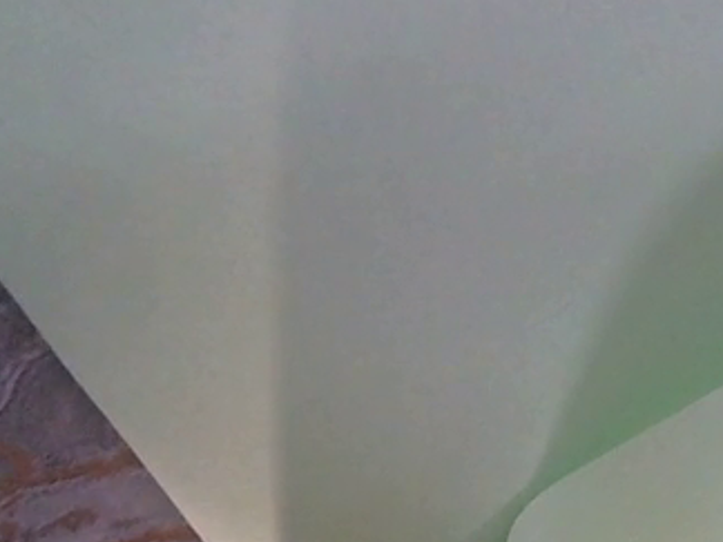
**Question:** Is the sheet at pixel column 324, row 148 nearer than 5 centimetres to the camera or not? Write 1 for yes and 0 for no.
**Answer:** 0

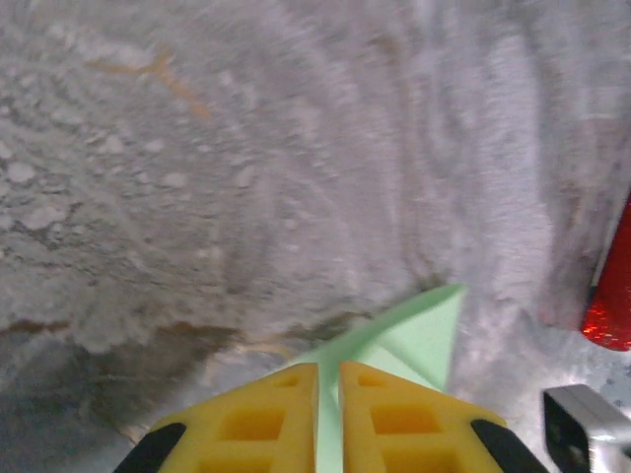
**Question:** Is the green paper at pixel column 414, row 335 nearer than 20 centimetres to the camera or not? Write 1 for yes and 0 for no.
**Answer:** 1

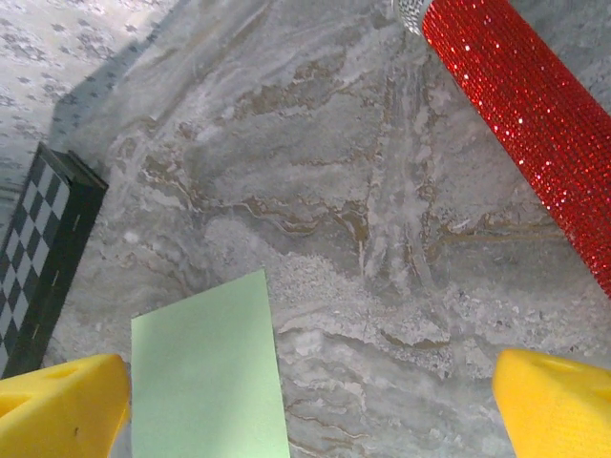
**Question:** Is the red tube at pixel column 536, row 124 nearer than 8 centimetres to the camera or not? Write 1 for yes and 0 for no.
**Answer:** 0

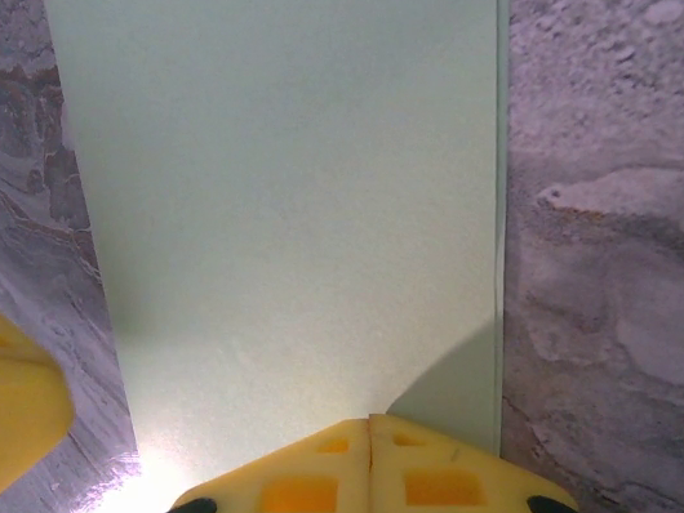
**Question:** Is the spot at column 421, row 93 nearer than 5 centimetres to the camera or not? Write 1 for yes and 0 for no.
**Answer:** 0

